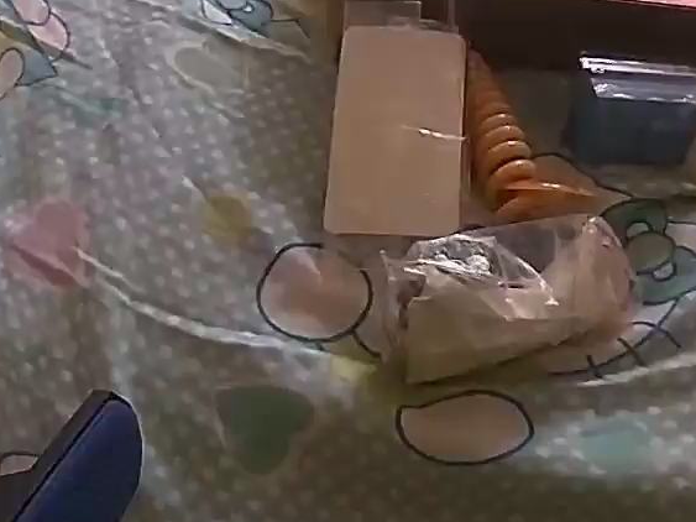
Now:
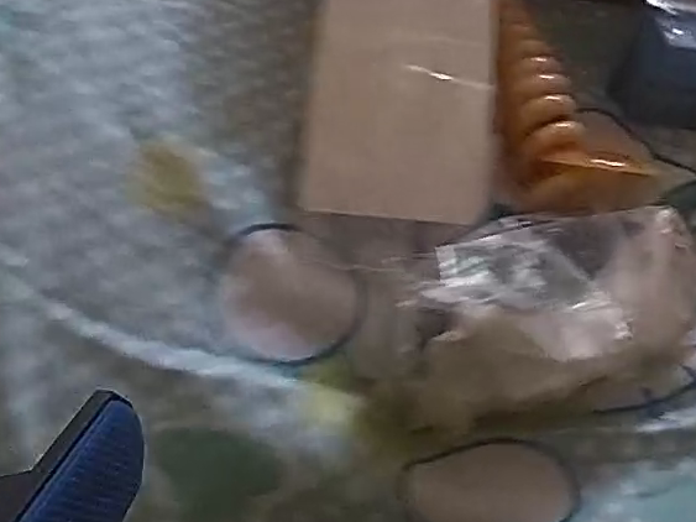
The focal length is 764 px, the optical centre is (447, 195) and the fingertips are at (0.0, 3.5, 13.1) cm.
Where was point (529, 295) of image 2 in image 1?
[480, 273]
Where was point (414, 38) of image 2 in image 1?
[405, 107]
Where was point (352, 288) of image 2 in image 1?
[363, 286]
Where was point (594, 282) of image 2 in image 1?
[535, 271]
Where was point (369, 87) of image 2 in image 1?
[372, 142]
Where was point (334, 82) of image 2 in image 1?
[347, 140]
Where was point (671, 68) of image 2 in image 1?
[606, 116]
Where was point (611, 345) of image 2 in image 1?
[544, 311]
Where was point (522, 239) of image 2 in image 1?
[478, 237]
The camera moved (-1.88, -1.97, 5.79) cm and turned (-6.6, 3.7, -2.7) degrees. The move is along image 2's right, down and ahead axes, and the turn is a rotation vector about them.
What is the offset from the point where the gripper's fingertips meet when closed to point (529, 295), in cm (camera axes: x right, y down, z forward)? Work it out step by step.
Match in image 1: (480, 273)
Lens distortion: small
With the camera's turn undone = (480, 273) rotated by (6.6, -3.7, 2.7) degrees = (429, 185)
Parallax in y = 185 - 295 = -110 px
Pixels from centre = 185 - 195 = -10 px
Depth = (focal length * move down - pixels from centre * move ahead) / parallax = (764 * (-1.97) - (-10) * 5.79) / (-110) = (-1505.08 - (-57.9)) / (-110) = -1447.18 / (-110) = 13.2 cm
Right of the camera = (x - centre x) * depth / focal length = (529 - 447) * 13.2 / 764 = 1.4 cm
Down from the camera = (y - centre y) * depth / focal length = (295 - 195) * 13.2 / 764 = 1.7 cm
Offset = (right, down, depth) - fingertips = (1.4, 1.7, 13.2) - (0.0, 3.5, 13.1) = (1.4, -1.8, 0.1) cm
Would closing now pinch that exact spot? maybe
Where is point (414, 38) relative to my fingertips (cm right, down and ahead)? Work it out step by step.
Match in image 1: (405, 107)
Lens distortion: small
With the camera's turn undone = (405, 107) rotated by (6.6, -3.7, 2.7) degrees = (360, 12)
Parallax in x = 360 - 414 = -54 px
Pixels from centre = 360 - 447 = -87 px
Depth = (focal length * move right - pixels from centre * move ahead) / parallax = (764 * (-1.88) - (-87) * 5.79) / (-54) = (-1436.32 - (-503.73)) / (-54) = -932.59 / (-54) = 17.3 cm
Right of the camera = (x - centre x) * depth / focal length = (414 - 447) * 17.3 / 764 = -0.7 cm
Down from the camera = (y - centre y) * depth / focal length = (38 - 195) * 17.3 / 764 = -3.6 cm
Offset = (right, down, depth) - fingertips = (-0.7, -3.6, 17.3) - (0.0, 3.5, 13.1) = (-0.7, -7.1, 4.2) cm
Would closing now pinch that exact spot? no
